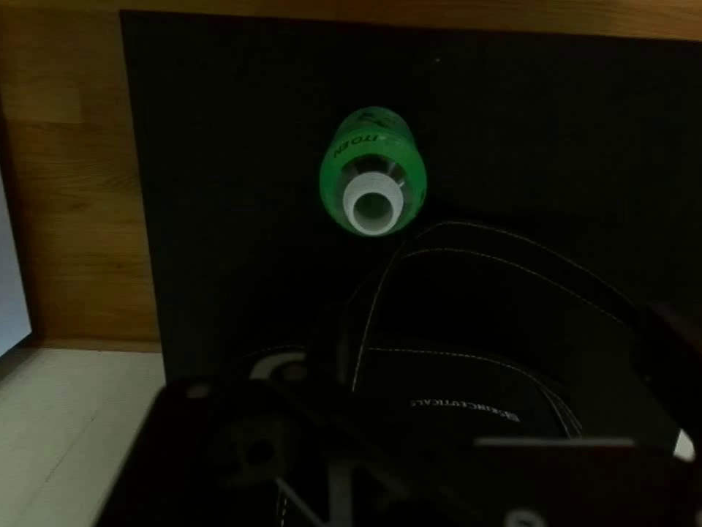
The point at (515, 266) and the point at (65, 176): which is further from the camera?
The point at (65, 176)
How far away from the viewer does the point at (121, 127) sit? I need it in millimeters.
Approximately 922mm
How far from the camera would you say the point at (71, 461) is? I need it in millimeters.
Approximately 796mm
Please report the distance between the lens and the point at (118, 96). I need it in millimeters.
Approximately 904mm
